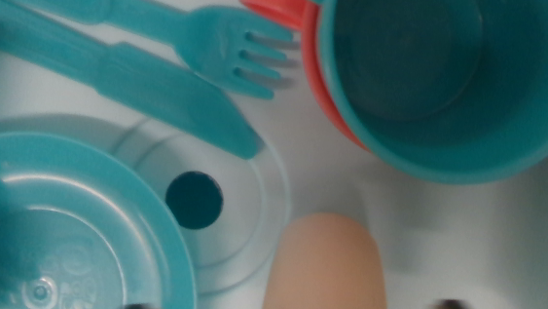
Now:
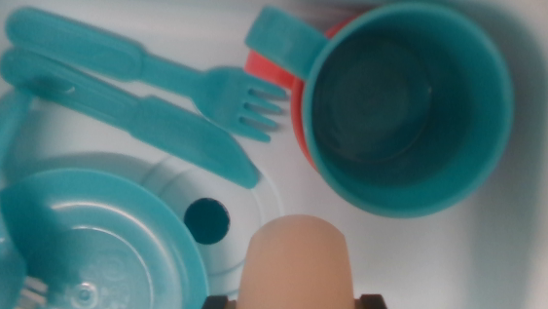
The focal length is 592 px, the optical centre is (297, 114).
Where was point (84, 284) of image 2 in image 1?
[39, 278]
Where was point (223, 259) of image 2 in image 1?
[214, 248]
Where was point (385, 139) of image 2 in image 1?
[422, 92]
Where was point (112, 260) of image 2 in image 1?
[74, 249]
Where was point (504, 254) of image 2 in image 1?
out of view
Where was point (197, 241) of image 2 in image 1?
[181, 225]
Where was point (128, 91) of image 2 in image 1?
[94, 36]
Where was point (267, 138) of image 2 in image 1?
[269, 95]
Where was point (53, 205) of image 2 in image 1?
out of view
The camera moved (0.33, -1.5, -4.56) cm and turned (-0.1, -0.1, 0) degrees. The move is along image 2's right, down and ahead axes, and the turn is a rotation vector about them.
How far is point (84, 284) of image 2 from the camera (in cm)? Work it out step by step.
In image 1: (39, 278)
Lens distortion: small
Corrected for the turn = (39, 278) rotated by (0.1, 0.1, 0) degrees = (40, 277)
Shift in x = 40 − 84 = -44 px
Pixels from centre = 40 − 297 = -257 px
Depth = (focal length × move right − pixels from centre × move ahead) ÷ shift = (592 × 0.33 − (-257) × (-4.56)) ÷ (-44) = (195.36 − 1171.92) ÷ (-44) = -976.56 ÷ (-44) = 22.2 cm
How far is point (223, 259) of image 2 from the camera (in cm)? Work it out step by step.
In image 1: (214, 248)
Lens distortion: small
Corrected for the turn = (214, 248) rotated by (0.1, 0.1, 0) degrees = (215, 247)
Shift in y = 247 − 259 = -12 px
Pixels from centre = 247 − 114 = 133 px
Depth = (focal length × move down − pixels from centre × move ahead) ÷ shift = (592 × (-1.5) − 133 × (-4.56)) ÷ (-12) = (-888 − (-606.48)) ÷ (-12) = -281.52 ÷ (-12) = 23.5 cm
